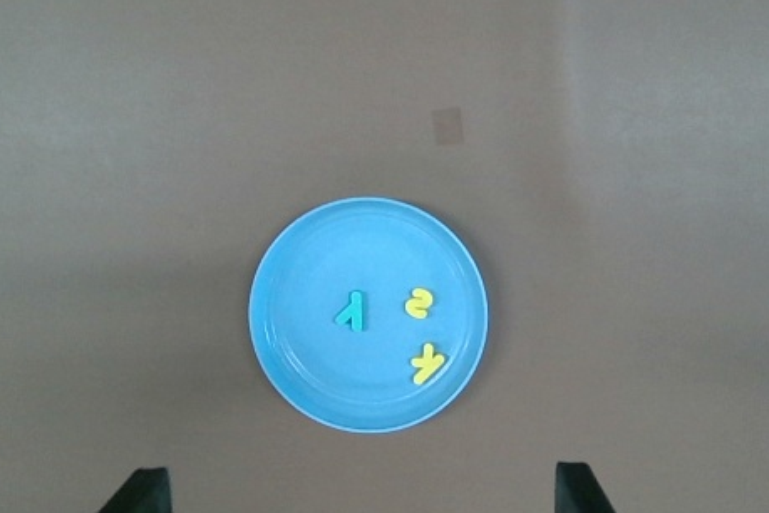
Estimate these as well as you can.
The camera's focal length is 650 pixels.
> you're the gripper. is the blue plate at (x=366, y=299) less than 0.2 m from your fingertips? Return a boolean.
false
